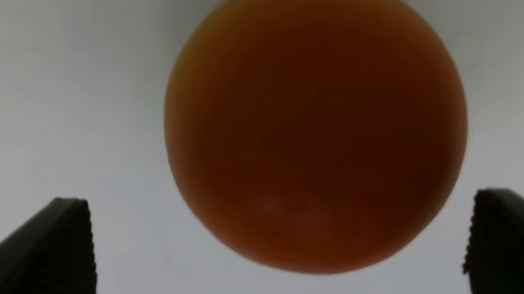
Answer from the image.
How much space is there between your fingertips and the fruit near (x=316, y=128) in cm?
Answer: About 2.2 centimetres.
